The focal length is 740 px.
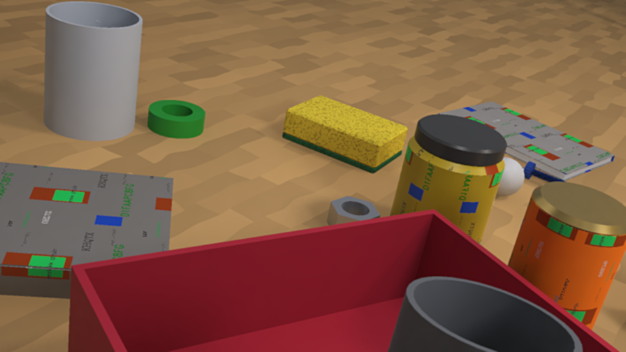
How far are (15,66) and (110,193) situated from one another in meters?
0.353

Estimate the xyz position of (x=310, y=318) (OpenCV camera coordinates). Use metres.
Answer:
(-0.002, 0.099, 0.515)

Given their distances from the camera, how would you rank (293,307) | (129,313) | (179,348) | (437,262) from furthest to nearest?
1. (437,262)
2. (293,307)
3. (179,348)
4. (129,313)

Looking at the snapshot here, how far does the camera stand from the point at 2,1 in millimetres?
1066

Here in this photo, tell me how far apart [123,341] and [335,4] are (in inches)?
43.03

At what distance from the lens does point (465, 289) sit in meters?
0.338

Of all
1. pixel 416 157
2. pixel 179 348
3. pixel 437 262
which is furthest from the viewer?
pixel 416 157

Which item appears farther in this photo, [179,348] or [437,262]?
[437,262]

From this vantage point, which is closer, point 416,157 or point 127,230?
point 127,230

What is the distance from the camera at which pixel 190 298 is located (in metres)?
0.449

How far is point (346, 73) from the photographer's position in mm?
1046

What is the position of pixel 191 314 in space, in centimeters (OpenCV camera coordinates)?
(-7.4, 8.5, 45.5)

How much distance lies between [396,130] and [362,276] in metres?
0.291

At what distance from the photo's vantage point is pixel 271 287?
1.577 feet

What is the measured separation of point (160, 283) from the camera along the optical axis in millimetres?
431

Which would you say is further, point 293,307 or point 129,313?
point 293,307

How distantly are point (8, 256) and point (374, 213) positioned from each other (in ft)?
0.964

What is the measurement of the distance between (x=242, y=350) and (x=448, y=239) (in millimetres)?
163

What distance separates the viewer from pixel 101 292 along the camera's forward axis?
1.353ft

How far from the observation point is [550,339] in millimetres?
320

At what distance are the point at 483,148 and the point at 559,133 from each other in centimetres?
40.3

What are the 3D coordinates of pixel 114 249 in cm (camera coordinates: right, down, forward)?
(-13.7, 5.1, 51.2)

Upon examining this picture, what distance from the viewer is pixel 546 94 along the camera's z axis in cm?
112.9
